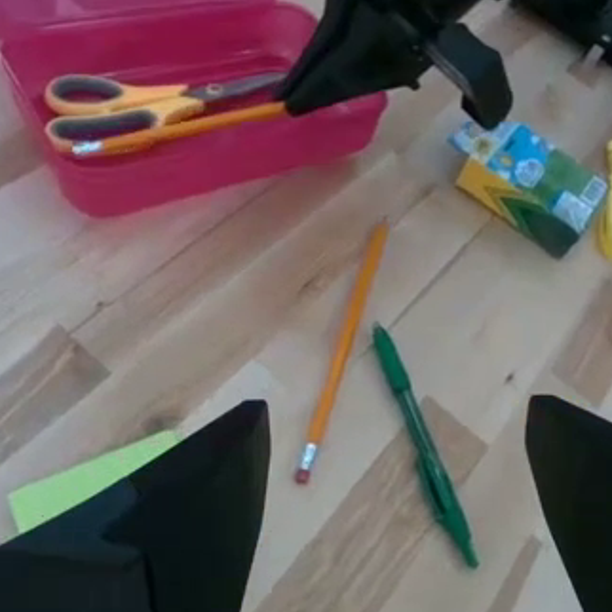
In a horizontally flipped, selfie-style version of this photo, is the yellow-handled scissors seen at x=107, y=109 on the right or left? right
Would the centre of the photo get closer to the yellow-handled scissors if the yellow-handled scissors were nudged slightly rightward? yes
